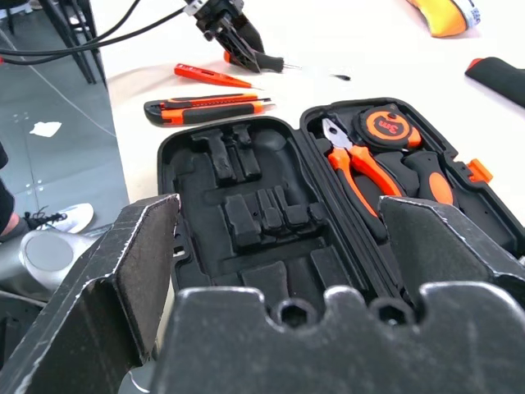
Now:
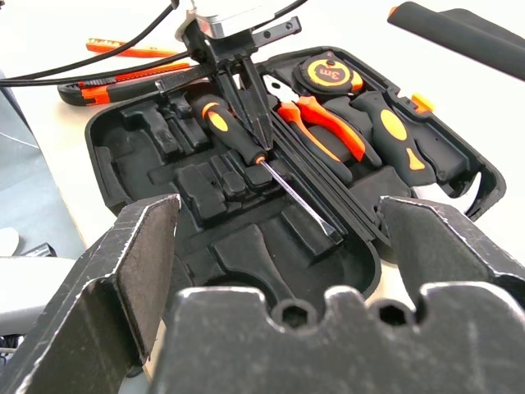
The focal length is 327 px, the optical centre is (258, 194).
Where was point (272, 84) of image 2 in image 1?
[330, 128]
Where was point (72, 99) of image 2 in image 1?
[154, 118]
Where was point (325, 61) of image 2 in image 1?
[386, 113]
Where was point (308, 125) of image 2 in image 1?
[355, 175]
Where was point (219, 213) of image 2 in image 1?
[254, 243]
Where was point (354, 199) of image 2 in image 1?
[382, 257]
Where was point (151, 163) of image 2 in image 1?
[206, 185]
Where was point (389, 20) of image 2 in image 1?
[467, 74]
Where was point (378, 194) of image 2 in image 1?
hidden
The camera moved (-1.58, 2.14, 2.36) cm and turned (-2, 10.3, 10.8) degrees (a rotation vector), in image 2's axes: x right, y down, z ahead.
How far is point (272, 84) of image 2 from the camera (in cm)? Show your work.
In image 1: (330, 128)
Lens distortion: small
Without the rotation = (330, 128) rotated by (2, -10.3, -10.8) degrees = (256, 111)
Parallax in y = 111 - 84 = 27 px
Pixels from centre = 111 - 194 = -83 px
Depth = (focal length * move down - pixels from centre * move ahead) / parallax = (327 * 2.14 - (-83) * 2.36) / 27 = (699.78 - (-195.88)) / 27 = 895.66 / 27 = 33.2 cm
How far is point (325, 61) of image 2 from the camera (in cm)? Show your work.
In image 1: (386, 113)
Lens distortion: small
Without the rotation = (386, 113) rotated by (2, -10.3, -10.8) degrees = (306, 89)
Parallax in y = 89 - 61 = 28 px
Pixels from centre = 89 - 194 = -105 px
Depth = (focal length * move down - pixels from centre * move ahead) / parallax = (327 * 2.14 - (-105) * 2.36) / 28 = (699.78 - (-247.8)) / 28 = 947.58 / 28 = 33.8 cm
